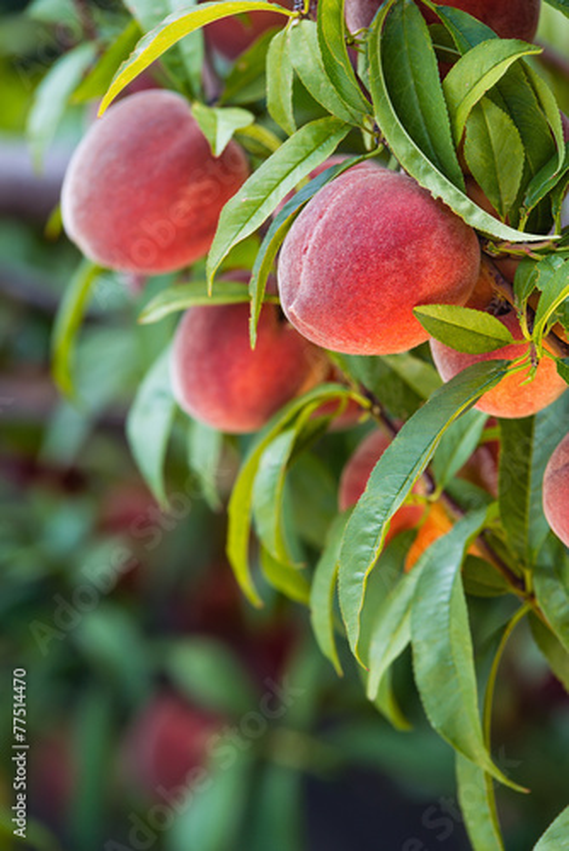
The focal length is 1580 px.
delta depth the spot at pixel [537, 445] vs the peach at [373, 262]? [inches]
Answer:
3.6 inches
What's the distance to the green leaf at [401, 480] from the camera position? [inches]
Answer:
21.5 inches
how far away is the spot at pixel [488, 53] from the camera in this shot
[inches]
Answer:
21.7 inches
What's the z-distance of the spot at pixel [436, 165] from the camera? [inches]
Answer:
22.3 inches
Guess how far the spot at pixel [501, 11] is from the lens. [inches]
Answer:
24.5 inches
